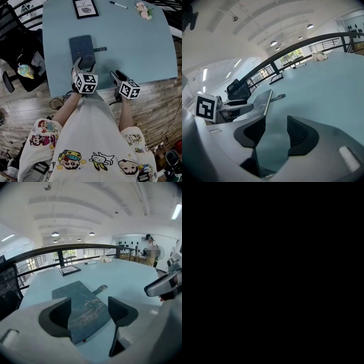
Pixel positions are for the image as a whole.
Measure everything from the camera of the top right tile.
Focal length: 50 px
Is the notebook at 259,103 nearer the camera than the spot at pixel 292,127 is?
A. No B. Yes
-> A
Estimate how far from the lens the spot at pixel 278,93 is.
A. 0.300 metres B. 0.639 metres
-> A
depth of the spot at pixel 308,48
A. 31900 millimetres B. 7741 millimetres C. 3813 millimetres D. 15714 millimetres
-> C
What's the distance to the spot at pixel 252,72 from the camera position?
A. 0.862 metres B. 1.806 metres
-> A
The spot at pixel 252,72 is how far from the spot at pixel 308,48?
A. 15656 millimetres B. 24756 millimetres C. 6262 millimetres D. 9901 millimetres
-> C
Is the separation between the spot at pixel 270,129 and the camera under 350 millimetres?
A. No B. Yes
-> B
